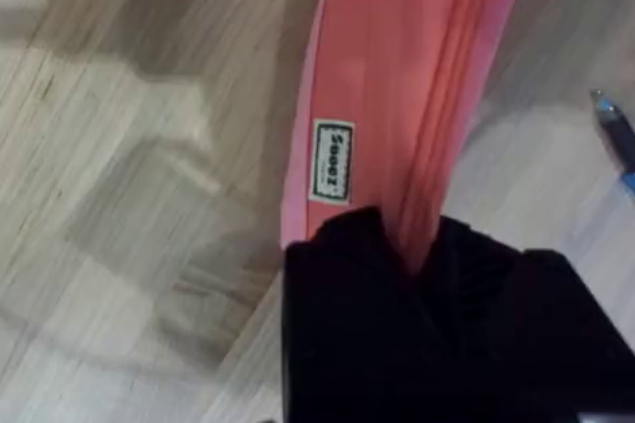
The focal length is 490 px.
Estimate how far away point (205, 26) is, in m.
0.237
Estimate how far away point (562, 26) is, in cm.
27.1
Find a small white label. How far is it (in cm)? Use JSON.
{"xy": [333, 131], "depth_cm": 19.7}
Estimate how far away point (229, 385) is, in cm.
27.3
